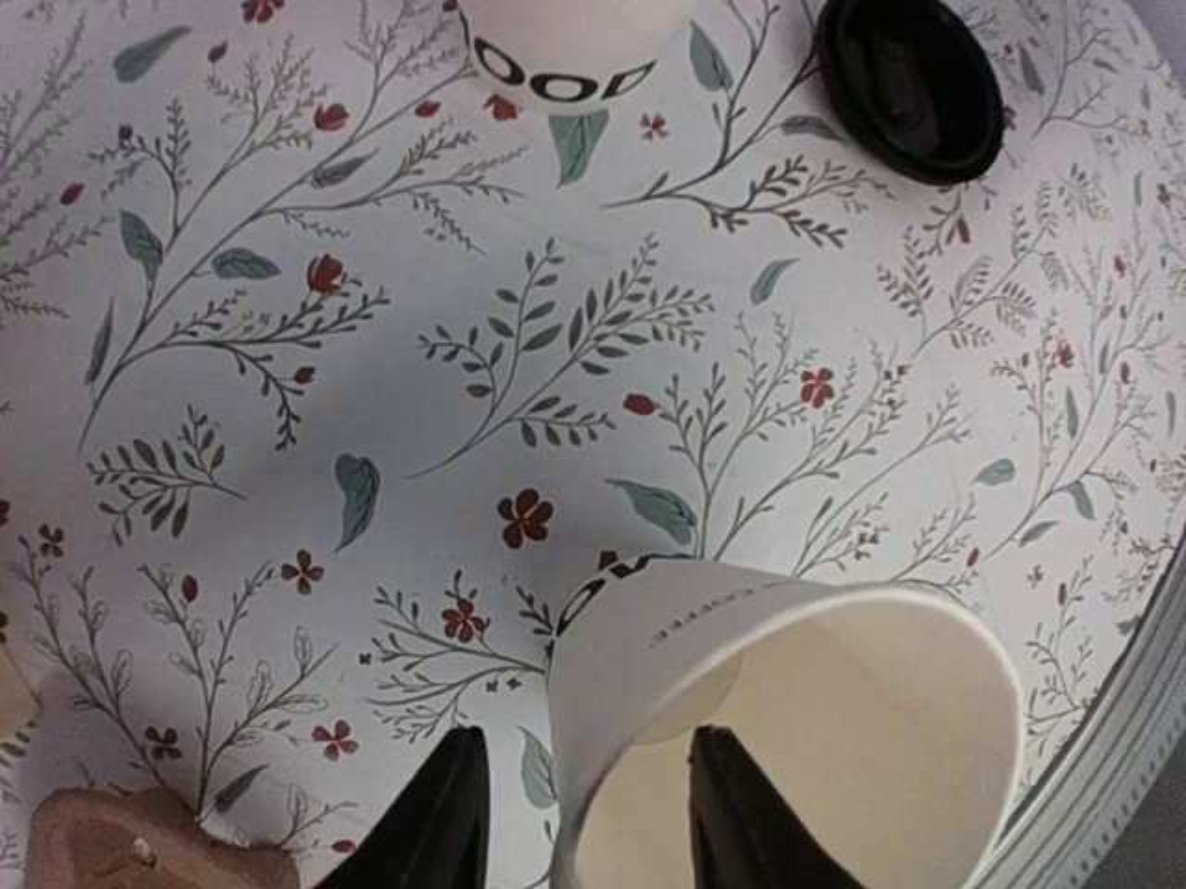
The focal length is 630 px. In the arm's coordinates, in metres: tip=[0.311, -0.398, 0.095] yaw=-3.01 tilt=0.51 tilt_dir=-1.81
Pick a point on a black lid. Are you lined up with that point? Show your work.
Black lid: at (912, 84)
Going straight down, the gripper lands at: (529, 617)
Gap right in the image ≈ 0.150 m
Gap up in the image ≈ 0.198 m
Image right, in the arm's axes = (cos(yaw), sin(yaw)) = (cos(-3.01), sin(-3.01)) = (-0.991, -0.131)
Image up, in the arm's axes = (-sin(yaw), cos(yaw)) = (0.131, -0.991)
Move = gap right · image right + gap up · image up = 0.150 · (-0.991, -0.131) + 0.198 · (0.131, -0.991) = (-0.123, -0.216) m
New position = tip + move = (0.311, -0.398) + (-0.123, -0.216) = (0.188, -0.614) m
Distance to move = √((-0.123)² + (-0.216)²) = 0.249 m
Lined up (within 0.02 m)? 0.249 ≥ 0.02, so no
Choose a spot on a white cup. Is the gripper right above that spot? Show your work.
White cup: at (562, 56)
Going straight down, the gripper lands at: (529, 617)
Gap right in the image ≈ 0.003 m
Gap up in the image ≈ 0.152 m
Image right, in the arm's axes = (cos(yaw), sin(yaw)) = (cos(-3.01), sin(-3.01)) = (-0.991, -0.131)
Image up, in the arm's axes = (-sin(yaw), cos(yaw)) = (0.131, -0.991)
Move = gap right · image right + gap up · image up = 0.003 · (-0.991, -0.131) + 0.152 · (0.131, -0.991) = (0.017, -0.151) m
New position = tip + move = (0.311, -0.398) + (0.017, -0.151) = (0.328, -0.549) m
Distance to move = √(0.017² + (-0.151)²) = 0.152 m
Lined up (within 0.02 m)? 0.152 ≥ 0.02, so no
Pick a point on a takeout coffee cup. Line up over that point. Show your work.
Takeout coffee cup: at (871, 699)
Going straight down, the gripper lands at: (529, 617)
Gap right in the image ≈ 0.071 m
Gap up in the image ≈ -0.007 m
Image right, in the arm's axes = (cos(yaw), sin(yaw)) = (cos(-3.01), sin(-3.01)) = (-0.991, -0.131)
Image up, in the arm's axes = (-sin(yaw), cos(yaw)) = (0.131, -0.991)
Move = gap right · image right + gap up · image up = 0.071 · (-0.991, -0.131) + (-0.007) · (0.131, -0.991) = (-0.071, -0.002) m
New position = tip + move = (0.311, -0.398) + (-0.071, -0.002) = (0.240, -0.400) m
Distance to move = √((-0.071)² + (-0.002)²) = 0.071 m
Lined up to begin with (within 0.02 m)? 0.071 ≥ 0.02, so no
